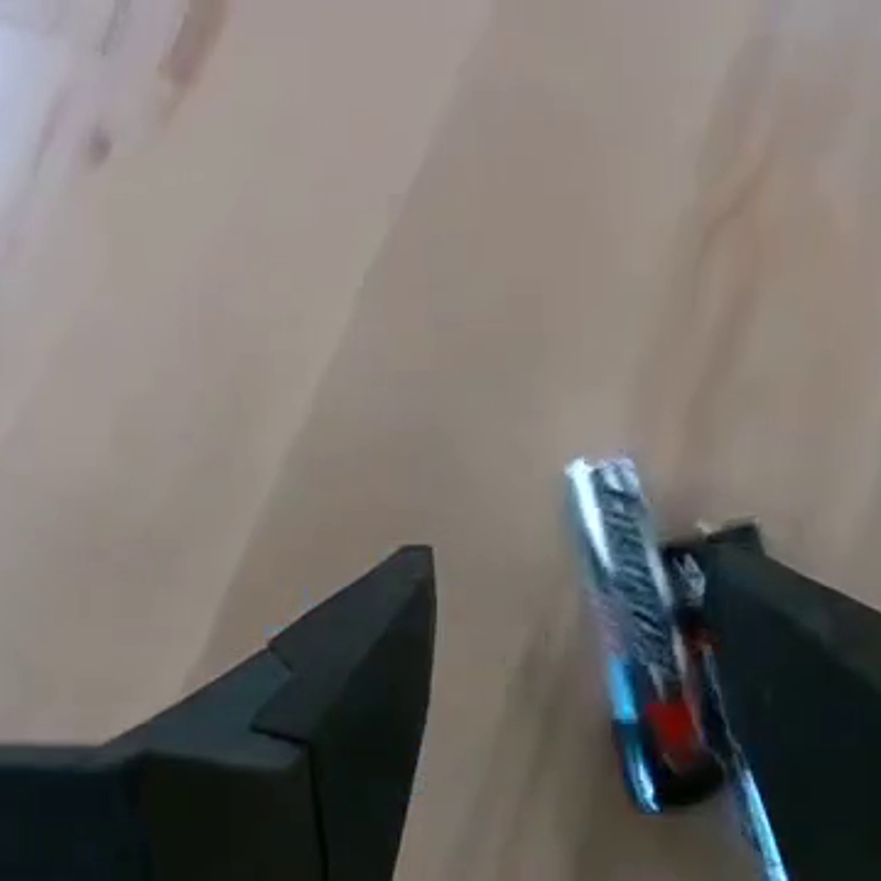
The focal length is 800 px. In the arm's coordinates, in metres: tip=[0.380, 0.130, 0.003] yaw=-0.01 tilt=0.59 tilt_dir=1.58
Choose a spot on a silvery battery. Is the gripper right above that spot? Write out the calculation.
Silvery battery: pixel (634, 609)
Spot straight below the gripper: (579, 589)
Error right in the image ≈ 0.008 m
Error up in the image ≈ -0.003 m
Image right, in the arm's axes = (cos(yaw), sin(yaw)) = (cos(-0.01), sin(-0.01)) = (1.000, -0.010)
Image up, in the arm's axes = (-sin(yaw), cos(yaw)) = (0.010, 1.000)
Move = error right · image right + error up · image up = 0.008 · (1.000, -0.010) + (-0.003) · (0.010, 1.000) = (0.008, -0.003) m
Target = tip + move = (0.380, 0.130) + (0.008, -0.003) = (0.388, 0.127) m
Length of the move = √(0.008² + (-0.003)²) = 0.009 m
Lined up (within 0.02 m)? 0.009 < 0.02, so yes
